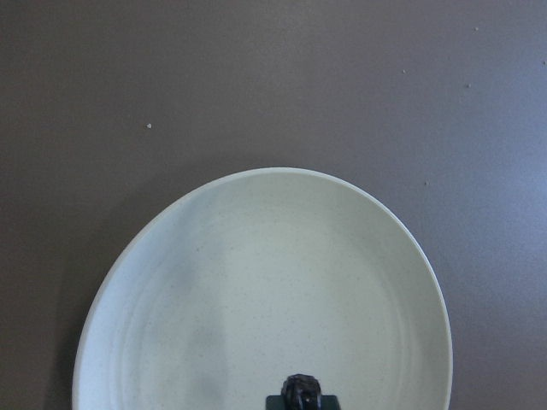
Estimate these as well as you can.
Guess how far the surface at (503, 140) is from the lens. 305 mm
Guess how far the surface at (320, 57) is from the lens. 259 mm
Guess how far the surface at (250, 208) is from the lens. 218 mm
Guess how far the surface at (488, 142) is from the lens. 299 mm
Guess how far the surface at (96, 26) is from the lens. 213 mm
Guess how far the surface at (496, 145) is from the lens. 301 mm
